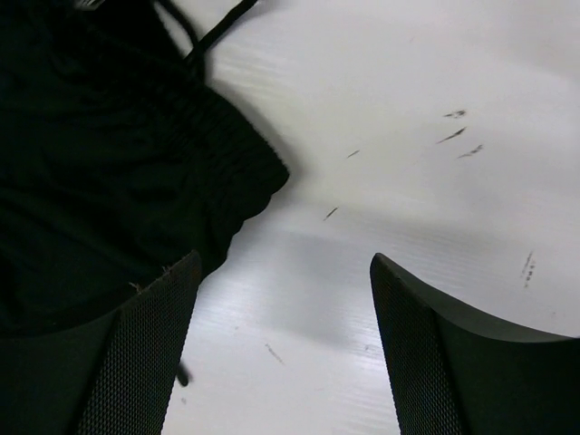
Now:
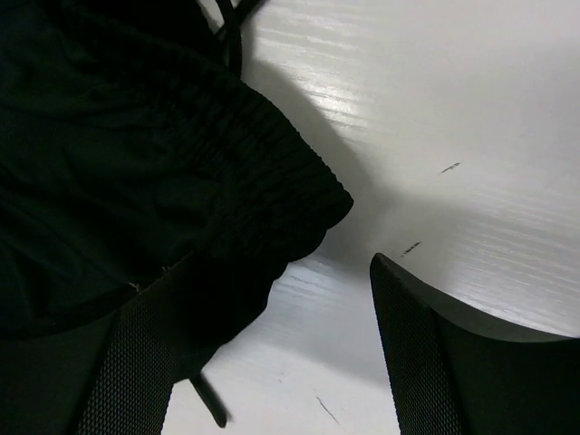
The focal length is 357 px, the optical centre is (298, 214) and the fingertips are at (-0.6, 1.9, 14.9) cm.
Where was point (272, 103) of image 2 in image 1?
[231, 105]
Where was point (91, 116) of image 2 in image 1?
[76, 117]
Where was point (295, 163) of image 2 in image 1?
[250, 145]
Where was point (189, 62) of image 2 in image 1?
[177, 74]
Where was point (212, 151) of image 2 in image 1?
[185, 141]
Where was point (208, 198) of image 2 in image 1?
[181, 177]
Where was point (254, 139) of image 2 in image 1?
[219, 129]
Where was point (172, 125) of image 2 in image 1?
[151, 122]
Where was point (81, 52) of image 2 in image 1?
[74, 66]
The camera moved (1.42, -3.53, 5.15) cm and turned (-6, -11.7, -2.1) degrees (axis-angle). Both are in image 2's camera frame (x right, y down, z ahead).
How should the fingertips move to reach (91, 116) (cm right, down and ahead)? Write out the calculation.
Match in image 1: (76, 117)
Lens distortion: small
Without the rotation = (76, 117) rotated by (6, 11.7, 2.1) degrees = (165, 81)
Shift in x = 165 - 91 = 74 px
Pixels from centre = 165 - 298 = -133 px
Depth = (focal length × move right - pixels from centre × move ahead) / shift = (357 × 1.42 - (-133) × 5.15) / 74 = (506.94 - (-684.95)) / 74 = 1191.89 / 74 = 16.1 cm
Right of the camera = (x - centre x) × depth / focal length = (91 - 298) × 16.1 / 357 = -9.3 cm
Down from the camera = (y - centre y) × depth / focal length = (116 - 214) × 16.1 / 357 = -4.4 cm
Offset = (right, down, depth) - fingertips = (-9.3, -4.4, 16.1) - (-0.6, 1.9, 14.9) = (-8.7, -6.3, 1.2) cm
If I closed now, would that point be between the fingertips? no
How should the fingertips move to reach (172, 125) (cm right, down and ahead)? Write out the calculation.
Match in image 1: (151, 122)
Lens distortion: small
Without the rotation = (151, 122) rotated by (6, 11.7, 2.1) degrees = (231, 84)
Shift in x = 231 - 172 = 59 px
Pixels from centre = 231 - 298 = -67 px
Depth = (focal length × move right - pixels from centre × move ahead) / shift = (357 × 1.42 - (-67) × 5.15) / 59 = (506.94 - (-345.05)) / 59 = 851.99 / 59 = 14.4 cm
Right of the camera = (x - centre x) × depth / focal length = (172 - 298) × 14.4 / 357 = -5.1 cm
Down from the camera = (y - centre y) × depth / focal length = (125 - 214) × 14.4 / 357 = -3.6 cm
Offset = (right, down, depth) - fingertips = (-5.1, -3.6, 14.4) - (-0.6, 1.9, 14.9) = (-4.5, -5.5, -0.5) cm
If I closed now, would that point be between the fingertips? no
